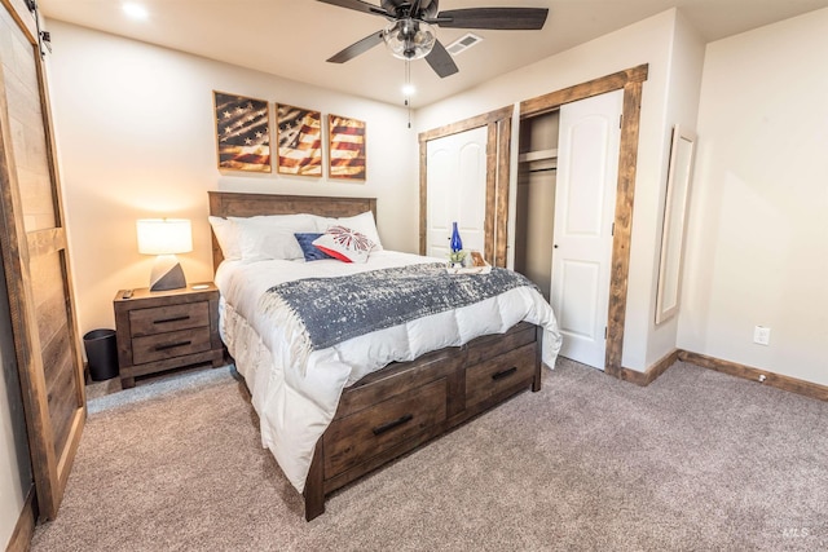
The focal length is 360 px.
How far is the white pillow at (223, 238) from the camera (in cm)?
291.2
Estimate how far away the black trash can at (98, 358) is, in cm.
261.9
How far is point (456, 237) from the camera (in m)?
2.400
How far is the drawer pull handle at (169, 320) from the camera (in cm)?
262.3
